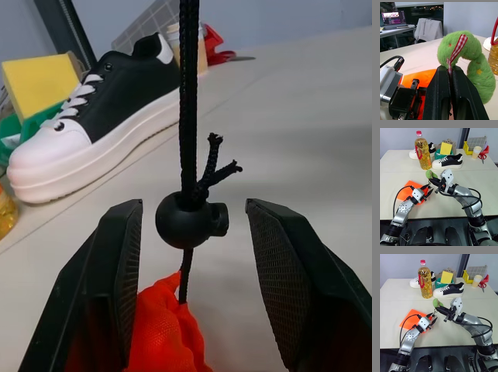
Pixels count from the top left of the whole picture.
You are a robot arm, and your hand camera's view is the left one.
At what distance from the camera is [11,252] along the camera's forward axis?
0.835 ft

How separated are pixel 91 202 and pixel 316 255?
0.251 meters

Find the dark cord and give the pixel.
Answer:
(187, 77)

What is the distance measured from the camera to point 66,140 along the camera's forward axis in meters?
0.310

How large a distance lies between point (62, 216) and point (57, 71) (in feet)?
0.946

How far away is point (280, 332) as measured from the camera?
0.079 metres

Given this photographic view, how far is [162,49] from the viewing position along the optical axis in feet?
1.258

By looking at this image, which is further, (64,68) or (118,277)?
(64,68)

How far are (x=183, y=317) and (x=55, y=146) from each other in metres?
0.255

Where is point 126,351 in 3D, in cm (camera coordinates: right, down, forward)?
(-1.4, 3.8, 7.0)

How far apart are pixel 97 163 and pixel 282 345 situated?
28.2 centimetres

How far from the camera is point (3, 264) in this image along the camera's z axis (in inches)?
9.54

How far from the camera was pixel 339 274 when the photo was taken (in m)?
0.066

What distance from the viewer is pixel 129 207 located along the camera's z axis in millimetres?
101

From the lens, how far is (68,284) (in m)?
0.063

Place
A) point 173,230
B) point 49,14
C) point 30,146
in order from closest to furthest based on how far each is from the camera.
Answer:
point 173,230 < point 30,146 < point 49,14

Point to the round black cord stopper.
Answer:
(190, 220)

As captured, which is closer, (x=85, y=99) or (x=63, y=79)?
(x=85, y=99)

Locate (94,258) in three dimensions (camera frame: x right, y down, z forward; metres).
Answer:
(-0.021, 0.016, 0.068)
